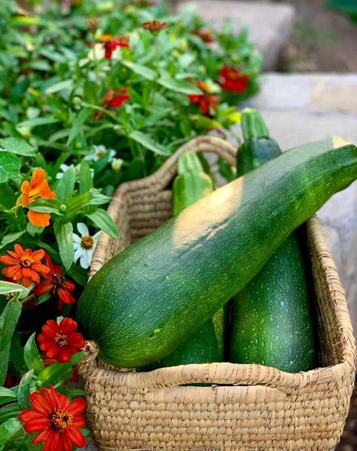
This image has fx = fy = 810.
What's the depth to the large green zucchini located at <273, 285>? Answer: 849 millimeters
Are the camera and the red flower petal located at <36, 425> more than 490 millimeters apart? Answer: yes
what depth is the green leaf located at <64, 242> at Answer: 798 millimeters
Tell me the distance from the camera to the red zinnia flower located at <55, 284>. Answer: 777 millimeters
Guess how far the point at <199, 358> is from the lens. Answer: 798 millimeters
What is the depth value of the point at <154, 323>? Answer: 759 millimeters
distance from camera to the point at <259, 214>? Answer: 829 millimeters
